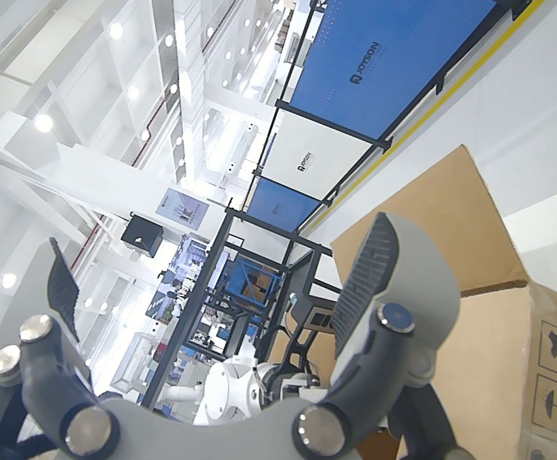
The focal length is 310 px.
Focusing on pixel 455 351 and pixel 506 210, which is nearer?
pixel 455 351

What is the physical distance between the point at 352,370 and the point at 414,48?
2.683m

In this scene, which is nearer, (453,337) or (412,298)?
(412,298)

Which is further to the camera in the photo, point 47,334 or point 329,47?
point 329,47

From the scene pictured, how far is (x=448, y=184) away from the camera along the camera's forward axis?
1.032 feet

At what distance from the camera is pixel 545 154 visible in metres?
1.345

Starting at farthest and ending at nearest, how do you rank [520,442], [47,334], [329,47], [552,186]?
[329,47] → [552,186] → [520,442] → [47,334]

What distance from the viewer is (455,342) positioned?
30.9cm

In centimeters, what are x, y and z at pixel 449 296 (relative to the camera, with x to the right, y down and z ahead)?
(4.2, 1.7, 8.7)

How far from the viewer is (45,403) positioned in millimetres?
57

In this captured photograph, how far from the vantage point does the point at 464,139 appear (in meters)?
1.950

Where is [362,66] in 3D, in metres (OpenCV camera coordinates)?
(0.647, -1.234, 2.462)

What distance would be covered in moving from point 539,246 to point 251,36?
6347 mm

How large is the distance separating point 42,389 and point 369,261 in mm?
89

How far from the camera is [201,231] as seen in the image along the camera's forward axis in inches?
144.73

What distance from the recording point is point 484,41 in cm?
206.9

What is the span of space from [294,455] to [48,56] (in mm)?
4108

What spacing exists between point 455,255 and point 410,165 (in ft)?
7.636

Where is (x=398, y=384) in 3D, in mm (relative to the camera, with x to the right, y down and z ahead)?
(25, 34, 74)

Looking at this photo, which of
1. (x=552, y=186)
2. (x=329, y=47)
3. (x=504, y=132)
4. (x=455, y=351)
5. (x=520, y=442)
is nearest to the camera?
(x=520, y=442)

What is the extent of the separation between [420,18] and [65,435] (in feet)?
8.567

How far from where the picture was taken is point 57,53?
2.810m

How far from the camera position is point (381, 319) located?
80 millimetres
